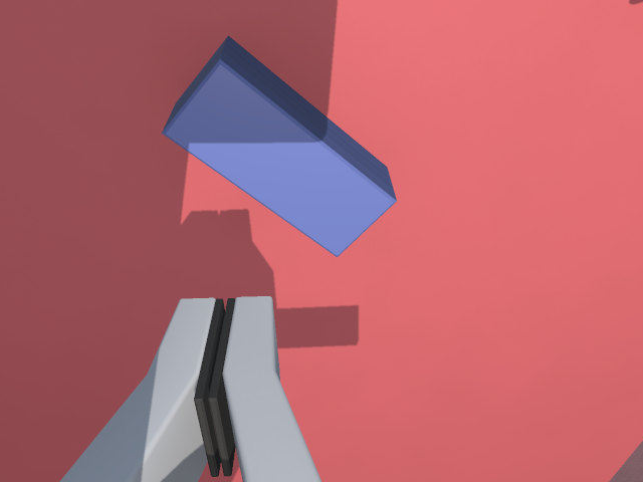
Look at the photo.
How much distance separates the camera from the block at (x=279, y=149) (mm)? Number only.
185
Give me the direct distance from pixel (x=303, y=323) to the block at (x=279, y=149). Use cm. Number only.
9.9
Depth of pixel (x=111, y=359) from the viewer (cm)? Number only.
26.7
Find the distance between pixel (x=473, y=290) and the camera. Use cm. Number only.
25.3
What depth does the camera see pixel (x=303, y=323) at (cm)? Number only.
26.0
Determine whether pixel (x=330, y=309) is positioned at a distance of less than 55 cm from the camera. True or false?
true
